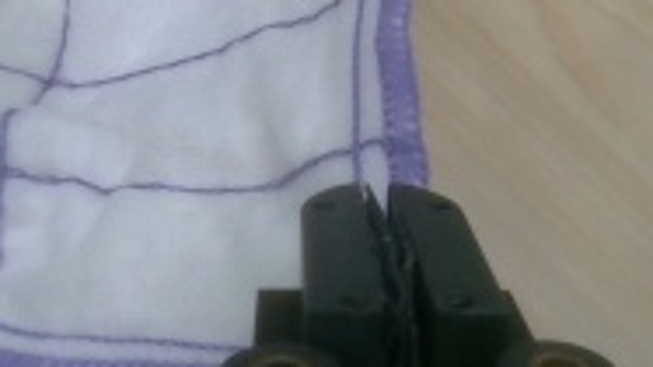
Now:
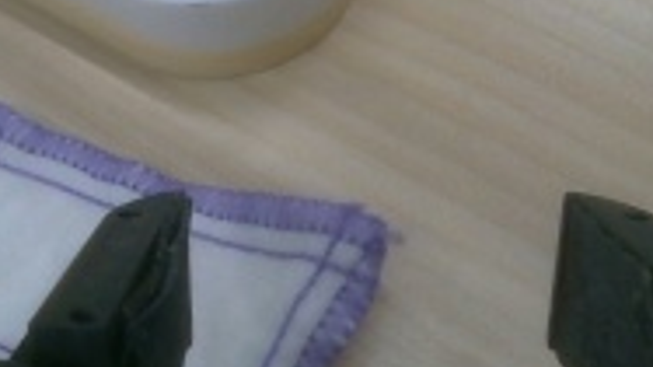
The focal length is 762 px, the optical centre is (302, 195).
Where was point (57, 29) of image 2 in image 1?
out of view
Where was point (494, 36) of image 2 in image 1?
out of view
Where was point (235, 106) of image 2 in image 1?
out of view
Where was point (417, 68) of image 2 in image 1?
out of view
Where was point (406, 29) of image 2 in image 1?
out of view
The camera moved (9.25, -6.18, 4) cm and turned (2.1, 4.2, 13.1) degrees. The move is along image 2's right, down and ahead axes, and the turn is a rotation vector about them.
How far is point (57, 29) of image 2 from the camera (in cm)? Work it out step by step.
Same point in image 1: out of view, so can't triangulate
Depth by eye: about 18.2 cm
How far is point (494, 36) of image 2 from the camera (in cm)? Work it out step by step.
Same point in image 1: out of view, so can't triangulate
Depth by eye: about 17.4 cm
